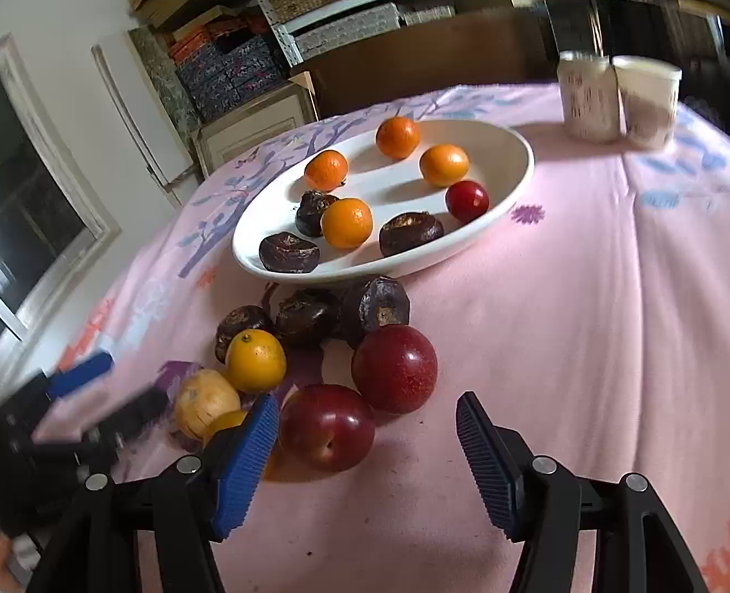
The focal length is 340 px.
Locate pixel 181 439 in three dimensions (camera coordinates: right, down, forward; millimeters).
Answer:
(-121, 92, 186)

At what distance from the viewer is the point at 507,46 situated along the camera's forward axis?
0.784 m

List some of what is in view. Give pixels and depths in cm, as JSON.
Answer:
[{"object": "white oval plate", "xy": [505, 151], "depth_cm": 24.8}, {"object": "red plum", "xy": [325, 427], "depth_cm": 12.5}]

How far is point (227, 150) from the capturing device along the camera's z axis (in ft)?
4.269

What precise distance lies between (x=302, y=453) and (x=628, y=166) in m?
0.323

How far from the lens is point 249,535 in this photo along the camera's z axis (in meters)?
0.128

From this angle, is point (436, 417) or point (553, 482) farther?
point (436, 417)

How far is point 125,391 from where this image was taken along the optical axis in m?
0.246

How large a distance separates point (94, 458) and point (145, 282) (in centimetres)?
33.7

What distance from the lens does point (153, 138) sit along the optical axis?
118.1cm

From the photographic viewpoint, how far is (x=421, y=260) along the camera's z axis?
0.580ft

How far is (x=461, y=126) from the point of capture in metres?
0.302

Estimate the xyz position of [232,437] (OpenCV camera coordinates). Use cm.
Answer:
(-3.9, 4.1, 8.8)

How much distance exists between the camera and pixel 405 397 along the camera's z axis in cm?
13.8

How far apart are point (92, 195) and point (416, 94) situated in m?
1.294

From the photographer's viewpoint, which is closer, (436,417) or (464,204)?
(436,417)

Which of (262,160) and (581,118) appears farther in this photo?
(262,160)

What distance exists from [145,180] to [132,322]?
1.236 meters
